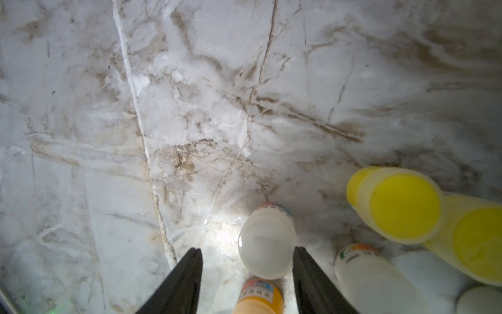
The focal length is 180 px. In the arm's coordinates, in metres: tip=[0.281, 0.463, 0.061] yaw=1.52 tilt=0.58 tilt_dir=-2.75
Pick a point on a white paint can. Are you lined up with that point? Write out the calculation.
White paint can: at (268, 244)
Going straight down, the gripper lands at: (252, 248)
Error right in the picture ≈ 0.009 m
Error up in the picture ≈ 0.003 m
Picture right, in the arm's axes = (cos(yaw), sin(yaw)) = (cos(1.52), sin(1.52)) = (0.051, 0.999)
Picture up, in the arm's axes = (-sin(yaw), cos(yaw)) = (-0.999, 0.051)
Move = error right × picture right + error up × picture up = 0.009 × (0.051, 0.999) + 0.003 × (-0.999, 0.051) = (-0.003, 0.009) m
Goal = tip + move = (0.281, 0.463) + (-0.003, 0.009) = (0.278, 0.472) m
Length of the move = √((-0.003)² + 0.009²) = 0.009 m
Lined up (within 0.02 m)? 0.009 < 0.02, so yes
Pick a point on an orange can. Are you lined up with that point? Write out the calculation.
Orange can: at (260, 296)
Going straight down, the gripper lands at: (252, 248)
Error right in the picture ≈ 0.002 m
Error up in the picture ≈ -0.034 m
Picture right, in the arm's axes = (cos(yaw), sin(yaw)) = (cos(1.52), sin(1.52)) = (0.051, 0.999)
Picture up, in the arm's axes = (-sin(yaw), cos(yaw)) = (-0.999, 0.051)
Move = error right × picture right + error up × picture up = 0.002 × (0.051, 0.999) + (-0.034) × (-0.999, 0.051) = (0.034, 0.000) m
Goal = tip + move = (0.281, 0.463) + (0.034, 0.000) = (0.315, 0.463) m
Length of the move = √(0.034² + 0.000²) = 0.034 m
Lined up (within 0.02 m)? 0.034 ≥ 0.02, so no
